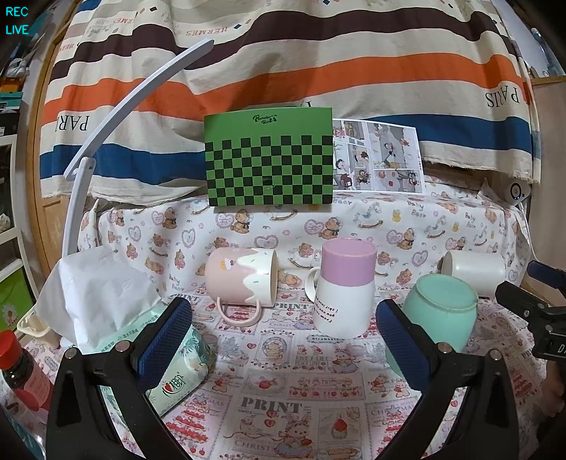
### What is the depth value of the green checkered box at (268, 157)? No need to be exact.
around 27 cm

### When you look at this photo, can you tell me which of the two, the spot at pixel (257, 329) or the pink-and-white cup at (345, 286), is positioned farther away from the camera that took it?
the spot at pixel (257, 329)

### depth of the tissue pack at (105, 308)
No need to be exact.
around 13 cm

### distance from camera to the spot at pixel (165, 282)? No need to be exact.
around 35 cm

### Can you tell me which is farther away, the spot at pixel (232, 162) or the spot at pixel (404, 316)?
the spot at pixel (232, 162)

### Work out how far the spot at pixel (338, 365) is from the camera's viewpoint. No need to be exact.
around 19 cm

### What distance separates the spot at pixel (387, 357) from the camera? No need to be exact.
around 19 cm

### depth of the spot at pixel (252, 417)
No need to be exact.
around 13 cm

